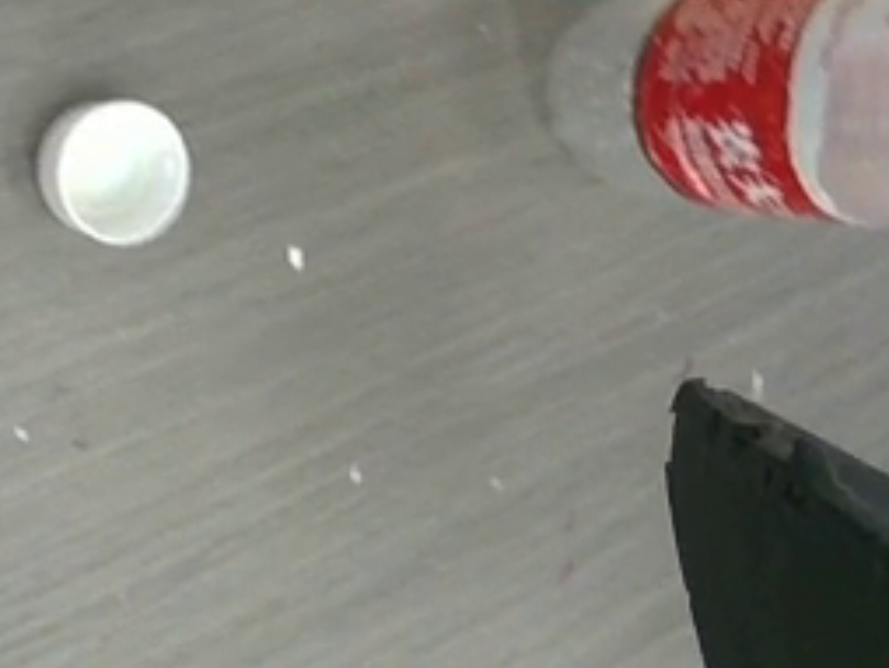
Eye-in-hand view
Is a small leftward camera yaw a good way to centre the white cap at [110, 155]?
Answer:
yes
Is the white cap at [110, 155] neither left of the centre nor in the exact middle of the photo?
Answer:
no
